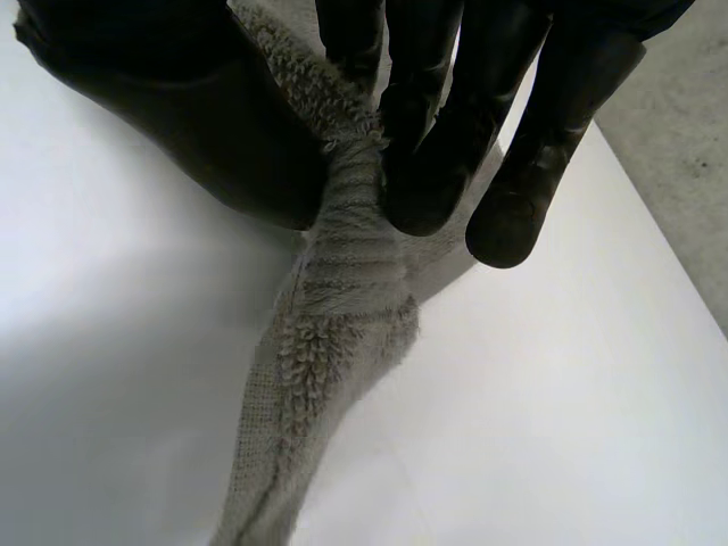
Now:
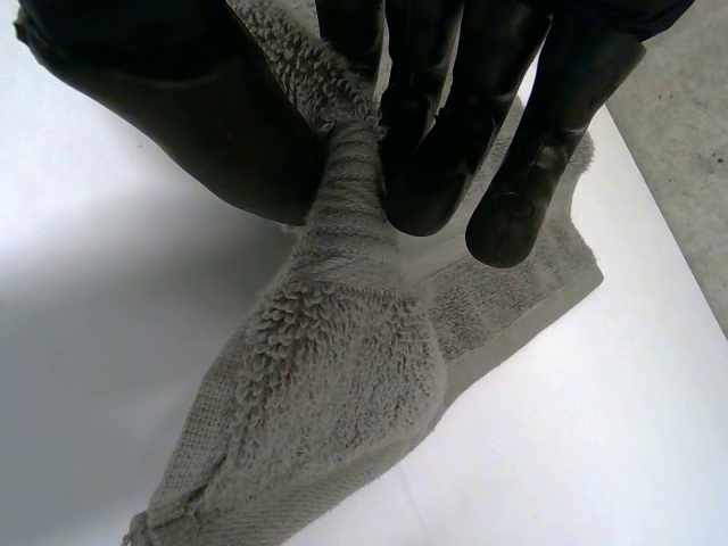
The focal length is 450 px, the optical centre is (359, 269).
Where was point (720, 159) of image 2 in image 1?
[704, 164]
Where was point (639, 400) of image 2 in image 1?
[633, 397]
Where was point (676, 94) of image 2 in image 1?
[658, 104]
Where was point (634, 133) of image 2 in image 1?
[621, 142]
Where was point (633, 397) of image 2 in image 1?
[625, 393]
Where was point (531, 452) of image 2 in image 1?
[523, 444]
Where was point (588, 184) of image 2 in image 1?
[576, 193]
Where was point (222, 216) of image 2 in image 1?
[228, 237]
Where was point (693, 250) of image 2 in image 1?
[685, 252]
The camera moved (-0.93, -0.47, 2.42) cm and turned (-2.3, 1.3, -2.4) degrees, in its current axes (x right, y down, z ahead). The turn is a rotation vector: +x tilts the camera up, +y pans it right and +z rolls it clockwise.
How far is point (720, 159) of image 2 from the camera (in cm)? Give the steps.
In image 1: (704, 164)
Lens distortion: small
With the camera's turn undone = (704, 164) rotated by (2.3, -1.3, 2.4) degrees = (696, 161)
Disparity in x = 696 - 720 = -24 px
Pixels from centre = 696 - 359 = 337 px
Depth = (focal length * move right - pixels from centre * move ahead) / disparity = (450 * (-0.93) - 337 * 2.42) / (-24) = (-418.5 - 815.54) / (-24) = -1234.04 / (-24) = 51.4 cm
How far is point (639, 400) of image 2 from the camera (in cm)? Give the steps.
In image 1: (633, 397)
Lens distortion: small
With the camera's turn undone = (633, 397) rotated by (2.3, -1.3, 2.4) degrees = (611, 387)
Disparity in x = 611 - 639 = -28 px
Pixels from centre = 611 - 359 = 252 px
Depth = (focal length * move right - pixels from centre * move ahead) / disparity = (450 * (-0.93) - 252 * 2.42) / (-28) = (-418.5 - 609.84) / (-28) = -1028.34 / (-28) = 36.7 cm
